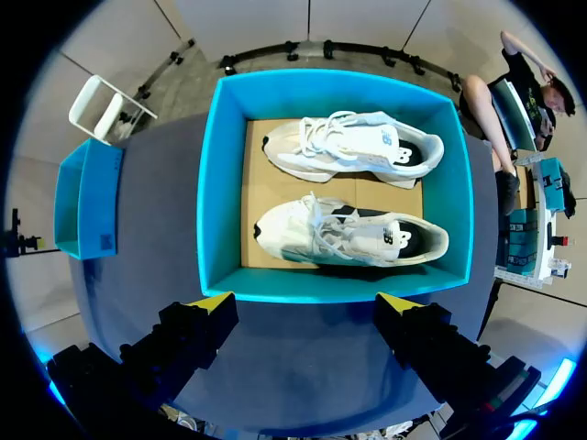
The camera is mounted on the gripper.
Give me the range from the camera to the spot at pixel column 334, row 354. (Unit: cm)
approx. 34.6cm
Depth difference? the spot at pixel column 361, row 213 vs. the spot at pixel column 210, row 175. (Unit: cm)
approx. 5.4cm
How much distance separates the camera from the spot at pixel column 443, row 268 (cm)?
approx. 26.7cm
